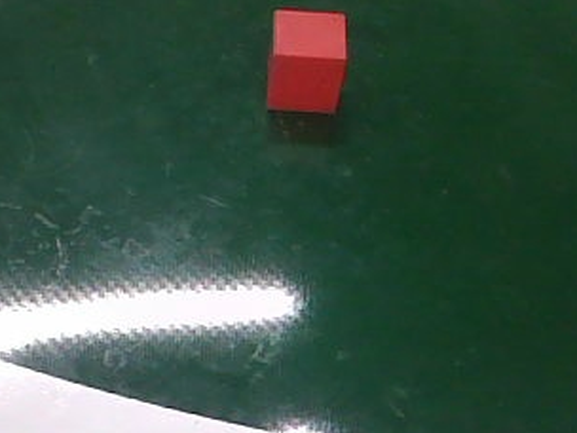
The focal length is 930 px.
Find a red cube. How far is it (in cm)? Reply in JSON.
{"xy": [310, 38], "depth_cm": 45.2}
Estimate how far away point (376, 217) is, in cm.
42.8
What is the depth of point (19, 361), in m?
0.377
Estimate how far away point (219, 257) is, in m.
0.411
